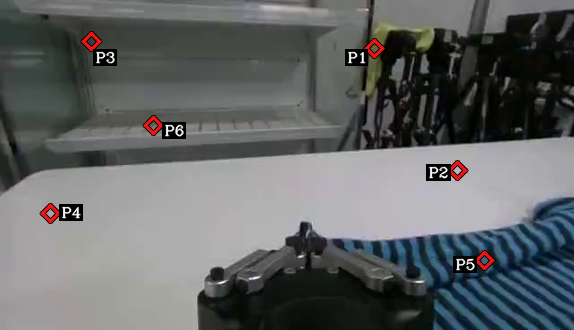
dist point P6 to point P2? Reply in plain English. The vector from point P6 to point P2 has a length of 92.8 centimetres.
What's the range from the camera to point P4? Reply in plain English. The distance between the camera and point P4 comes out to 35.6 centimetres.
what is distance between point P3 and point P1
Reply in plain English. As the crow flies, point P3 to point P1 is 106.3 centimetres.
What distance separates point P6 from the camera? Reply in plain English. As far as I can tell, point P6 is 102.2 centimetres from the camera.
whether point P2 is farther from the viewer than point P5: yes
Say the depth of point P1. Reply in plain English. Point P1 lies at roughly 115.1 centimetres from the camera.
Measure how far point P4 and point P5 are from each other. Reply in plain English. The Euclidean distance from point P4 to point P5 measures 47.2 centimetres.
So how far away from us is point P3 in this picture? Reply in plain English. The range from the camera to point P3 is 108.2 centimetres.
